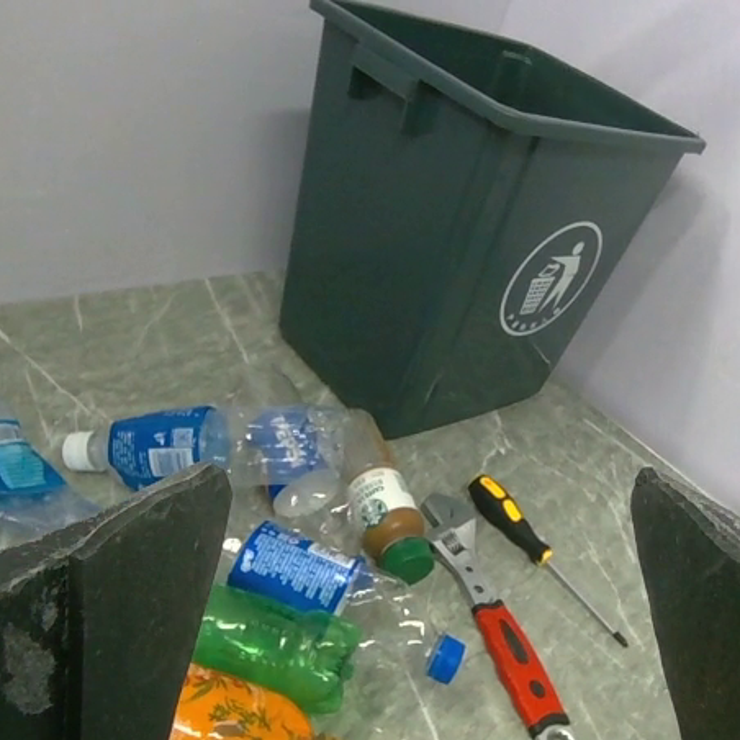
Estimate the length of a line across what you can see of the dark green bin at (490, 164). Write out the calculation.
Physical size ≈ 45.0 cm
Edge pixels: (333, 389), (524, 44)
Size in the image = √((524 - 333)² + (389 - 44)²) = 394 px
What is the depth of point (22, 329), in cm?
66.1
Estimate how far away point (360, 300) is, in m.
0.668
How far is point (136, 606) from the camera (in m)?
0.107
